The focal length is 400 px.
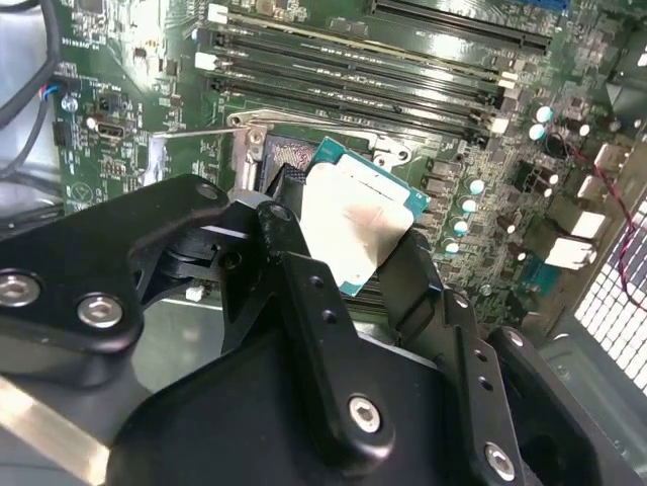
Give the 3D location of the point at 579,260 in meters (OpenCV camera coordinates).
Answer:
(0.147, 0.012, 0.227)

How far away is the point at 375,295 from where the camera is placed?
271 millimetres

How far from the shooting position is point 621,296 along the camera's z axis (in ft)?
0.67

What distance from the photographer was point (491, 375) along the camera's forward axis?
9.2cm

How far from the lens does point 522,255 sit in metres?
0.25

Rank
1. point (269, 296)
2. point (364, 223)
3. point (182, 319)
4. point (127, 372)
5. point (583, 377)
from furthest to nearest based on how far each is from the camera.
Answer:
point (182, 319), point (583, 377), point (364, 223), point (269, 296), point (127, 372)

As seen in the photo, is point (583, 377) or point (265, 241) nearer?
point (265, 241)

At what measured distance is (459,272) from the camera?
0.27 meters

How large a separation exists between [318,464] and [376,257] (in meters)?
0.10

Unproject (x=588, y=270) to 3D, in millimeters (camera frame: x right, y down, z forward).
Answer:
(154, 18, 228)

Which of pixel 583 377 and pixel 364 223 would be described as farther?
pixel 583 377

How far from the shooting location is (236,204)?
0.390 feet

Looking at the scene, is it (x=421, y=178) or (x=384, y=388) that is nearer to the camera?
(x=384, y=388)

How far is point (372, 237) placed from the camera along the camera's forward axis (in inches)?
6.07

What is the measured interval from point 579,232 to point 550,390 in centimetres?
15.3

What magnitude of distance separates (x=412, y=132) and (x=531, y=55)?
0.226 ft

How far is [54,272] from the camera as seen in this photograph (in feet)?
0.21

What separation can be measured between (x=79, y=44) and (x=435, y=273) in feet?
0.67

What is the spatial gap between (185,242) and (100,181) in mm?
163

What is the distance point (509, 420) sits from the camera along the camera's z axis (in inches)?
3.17

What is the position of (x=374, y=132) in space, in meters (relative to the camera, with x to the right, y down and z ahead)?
(0.029, -0.059, 0.219)

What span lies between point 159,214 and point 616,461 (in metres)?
0.11

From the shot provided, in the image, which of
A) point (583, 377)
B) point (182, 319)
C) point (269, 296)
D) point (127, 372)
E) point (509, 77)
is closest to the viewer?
point (127, 372)
